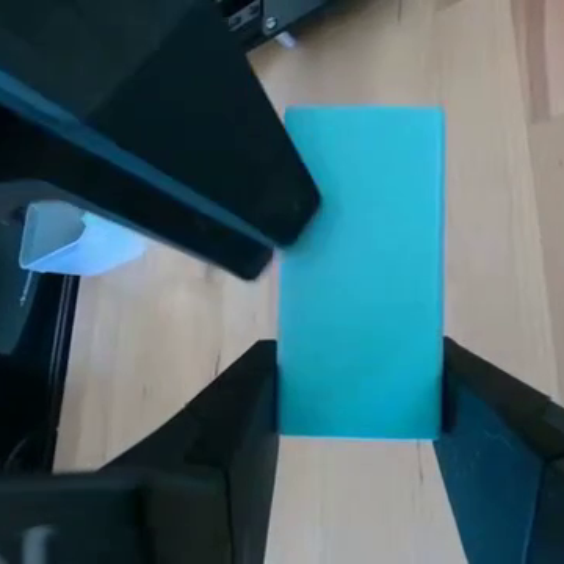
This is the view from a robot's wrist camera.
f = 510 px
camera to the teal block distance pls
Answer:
approx. 0.095 m
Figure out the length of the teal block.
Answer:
approx. 0.062 m
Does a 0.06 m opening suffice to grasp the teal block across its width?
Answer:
yes
